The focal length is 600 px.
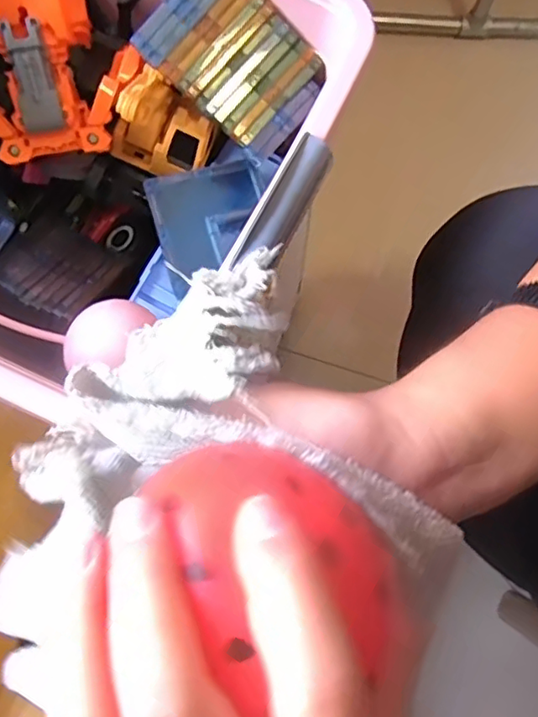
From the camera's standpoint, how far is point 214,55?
34.7cm

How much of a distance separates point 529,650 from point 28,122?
2.441 ft

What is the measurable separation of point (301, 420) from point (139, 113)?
192 mm

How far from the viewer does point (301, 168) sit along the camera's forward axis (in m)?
0.295

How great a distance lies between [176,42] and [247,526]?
289mm

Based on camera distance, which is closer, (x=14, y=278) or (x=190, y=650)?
(x=190, y=650)

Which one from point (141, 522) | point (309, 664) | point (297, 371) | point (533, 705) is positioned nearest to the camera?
point (309, 664)

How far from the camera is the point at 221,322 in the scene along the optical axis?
0.739 feet

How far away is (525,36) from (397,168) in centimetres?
32.3

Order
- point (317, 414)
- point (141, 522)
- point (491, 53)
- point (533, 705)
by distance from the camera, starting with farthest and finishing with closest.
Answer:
point (491, 53) → point (533, 705) → point (317, 414) → point (141, 522)

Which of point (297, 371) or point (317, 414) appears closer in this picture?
point (317, 414)

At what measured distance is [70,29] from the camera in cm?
35.4

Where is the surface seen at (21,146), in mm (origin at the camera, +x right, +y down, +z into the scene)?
(-151, -129, 371)

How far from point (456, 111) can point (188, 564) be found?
1.184 meters

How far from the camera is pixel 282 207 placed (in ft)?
0.958

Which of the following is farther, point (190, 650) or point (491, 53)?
point (491, 53)

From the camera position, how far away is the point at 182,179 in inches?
14.72

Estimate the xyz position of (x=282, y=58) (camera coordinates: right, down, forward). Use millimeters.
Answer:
(8, -176, 356)

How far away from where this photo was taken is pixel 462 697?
688mm

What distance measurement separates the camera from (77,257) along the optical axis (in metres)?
0.404

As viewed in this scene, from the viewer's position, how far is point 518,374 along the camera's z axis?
9.84 inches

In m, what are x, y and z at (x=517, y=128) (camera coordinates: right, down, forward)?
(0.485, -0.448, 1.172)

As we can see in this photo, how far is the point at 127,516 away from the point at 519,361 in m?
0.175
